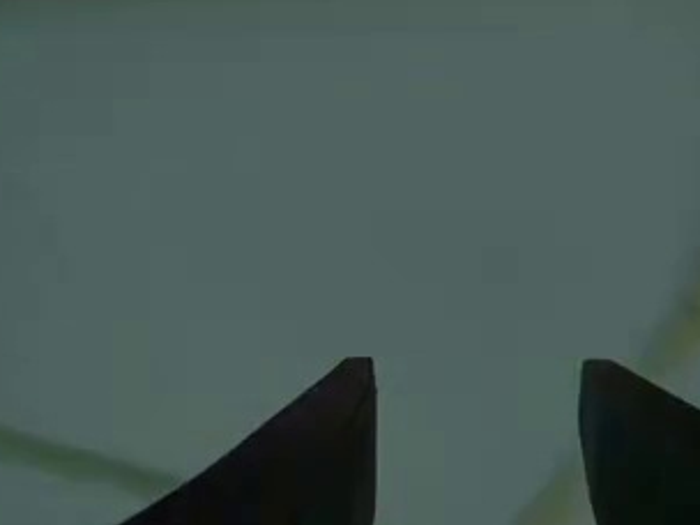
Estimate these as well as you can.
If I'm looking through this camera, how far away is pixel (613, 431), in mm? 89 millimeters.
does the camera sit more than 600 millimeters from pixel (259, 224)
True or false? False.
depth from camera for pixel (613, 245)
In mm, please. 218 millimeters.
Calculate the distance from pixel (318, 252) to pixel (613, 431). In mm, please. 155 millimeters.
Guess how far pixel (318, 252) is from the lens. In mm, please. 236 millimeters.
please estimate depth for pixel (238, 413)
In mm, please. 241 millimeters.
